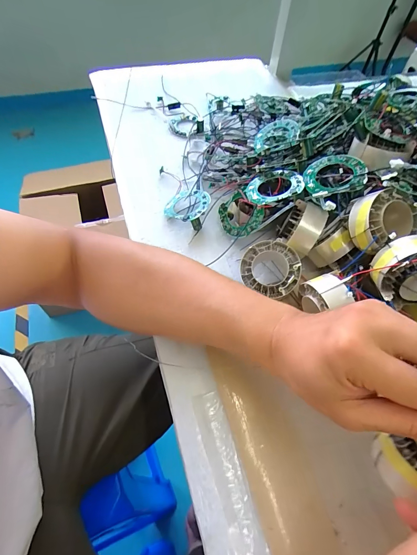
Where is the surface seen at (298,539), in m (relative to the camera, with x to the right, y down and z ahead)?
(0.073, 0.212, 0.241)

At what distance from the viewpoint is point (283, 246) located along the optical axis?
34.1cm

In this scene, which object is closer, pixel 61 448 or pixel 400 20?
pixel 61 448

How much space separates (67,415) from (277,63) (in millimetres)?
805

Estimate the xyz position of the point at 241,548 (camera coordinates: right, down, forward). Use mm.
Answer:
(26, 214, 236)

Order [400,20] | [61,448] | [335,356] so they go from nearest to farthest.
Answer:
[335,356] → [61,448] → [400,20]

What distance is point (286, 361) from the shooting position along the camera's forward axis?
8.65 inches

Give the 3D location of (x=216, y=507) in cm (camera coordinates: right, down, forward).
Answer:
(0.6, 19.2, 25.0)

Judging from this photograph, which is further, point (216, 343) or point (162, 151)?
point (162, 151)

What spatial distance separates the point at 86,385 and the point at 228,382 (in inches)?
10.71

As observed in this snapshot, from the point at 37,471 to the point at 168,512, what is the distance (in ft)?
2.099

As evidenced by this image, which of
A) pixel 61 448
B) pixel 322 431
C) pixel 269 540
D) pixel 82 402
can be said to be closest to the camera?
pixel 269 540

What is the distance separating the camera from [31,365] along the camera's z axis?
0.458 meters

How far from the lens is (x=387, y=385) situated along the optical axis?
0.172 m

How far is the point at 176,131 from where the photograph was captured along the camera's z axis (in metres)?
0.533

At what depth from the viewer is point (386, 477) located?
9.31 inches

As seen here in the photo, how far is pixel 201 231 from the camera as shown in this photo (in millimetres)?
410

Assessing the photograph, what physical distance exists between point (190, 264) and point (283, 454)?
196 millimetres

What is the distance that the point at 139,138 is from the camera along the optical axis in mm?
532

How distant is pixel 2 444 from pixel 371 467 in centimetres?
38.2

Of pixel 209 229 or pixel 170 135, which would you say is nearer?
pixel 209 229

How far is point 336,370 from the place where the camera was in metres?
0.179

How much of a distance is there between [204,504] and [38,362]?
34.0 centimetres
